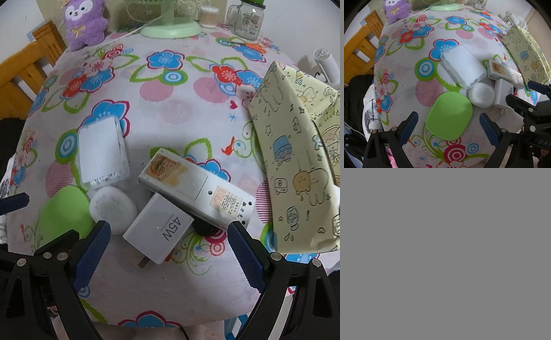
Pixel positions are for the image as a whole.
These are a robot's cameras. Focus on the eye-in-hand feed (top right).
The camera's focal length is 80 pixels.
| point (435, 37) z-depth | 18.5 cm. |
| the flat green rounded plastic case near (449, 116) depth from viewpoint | 14.1 cm. |
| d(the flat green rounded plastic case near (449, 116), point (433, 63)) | 11.4 cm. |
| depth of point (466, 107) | 14.5 cm. |
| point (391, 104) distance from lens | 14.3 cm. |
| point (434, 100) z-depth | 15.0 cm. |
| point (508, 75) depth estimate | 14.3 cm. |
